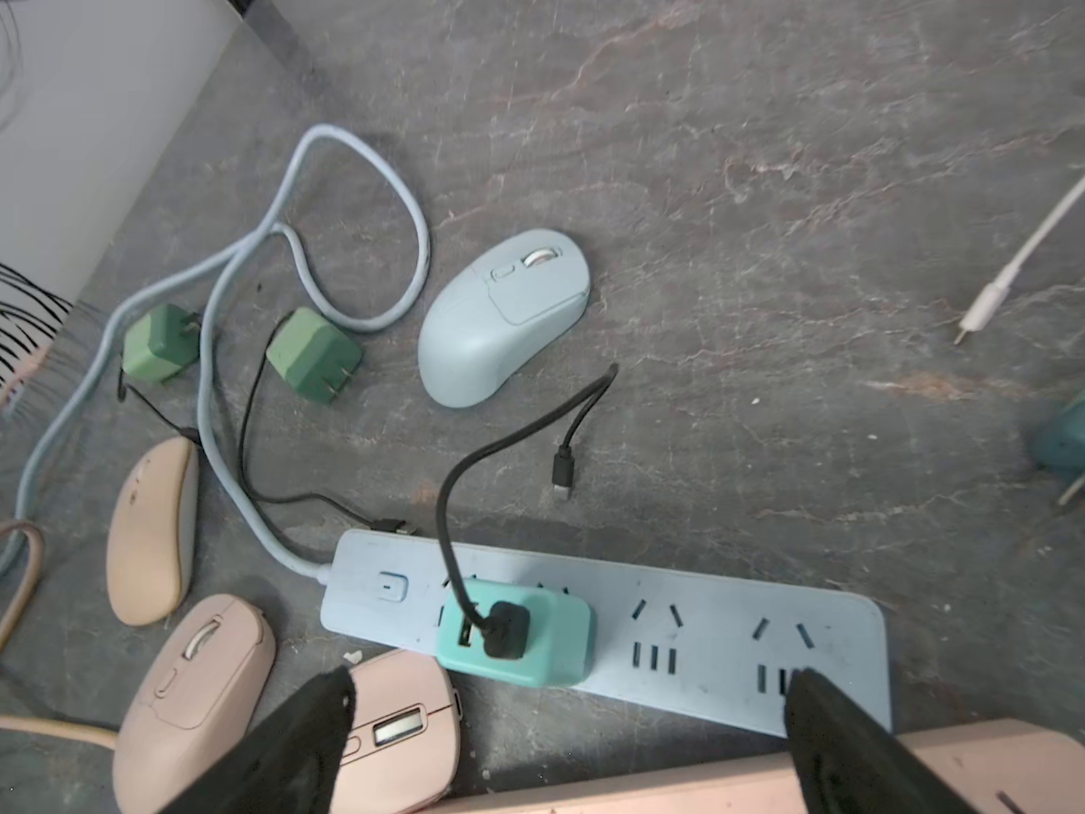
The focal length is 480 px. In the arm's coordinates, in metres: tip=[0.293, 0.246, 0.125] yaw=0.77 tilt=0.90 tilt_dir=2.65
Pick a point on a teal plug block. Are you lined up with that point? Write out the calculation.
Teal plug block: pixel (556, 664)
Going straight down, the gripper lands at: (657, 667)
Offset right in the picture ~ -0.023 m
Offset up in the picture ~ 0.002 m
Picture right, in the arm's axes = (cos(yaw), sin(yaw)) = (cos(0.77), sin(0.77)) = (0.718, 0.696)
Picture up, in the arm's axes = (-sin(yaw), cos(yaw)) = (-0.696, 0.718)
Move = offset right * picture right + offset up * picture up = -0.023 * (0.718, 0.696) + 0.002 * (-0.696, 0.718) = (-0.018, -0.015) m
Goal = tip + move = (0.293, 0.246) + (-0.018, -0.015) = (0.275, 0.231) m
Distance to move = sqrt((-0.018)**2 + (-0.015)**2) = 0.023 m
Lined up (within 0.02 m)? 0.023 >= 0.02, so no
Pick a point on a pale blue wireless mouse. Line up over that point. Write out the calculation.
Pale blue wireless mouse: pixel (513, 300)
Going straight down, the gripper lands at: (657, 667)
Offset right in the picture ~ -0.062 m
Offset up in the picture ~ 0.153 m
Picture right, in the arm's axes = (cos(yaw), sin(yaw)) = (cos(0.77), sin(0.77)) = (0.718, 0.696)
Picture up, in the arm's axes = (-sin(yaw), cos(yaw)) = (-0.696, 0.718)
Move = offset right * picture right + offset up * picture up = -0.062 * (0.718, 0.696) + 0.153 * (-0.696, 0.718) = (-0.151, 0.067) m
Goal = tip + move = (0.293, 0.246) + (-0.151, 0.067) = (0.142, 0.313) m
Distance to move = sqrt((-0.151)**2 + 0.067**2) = 0.165 m
Lined up to begin with (within 0.02 m)? 0.165 >= 0.02, so no
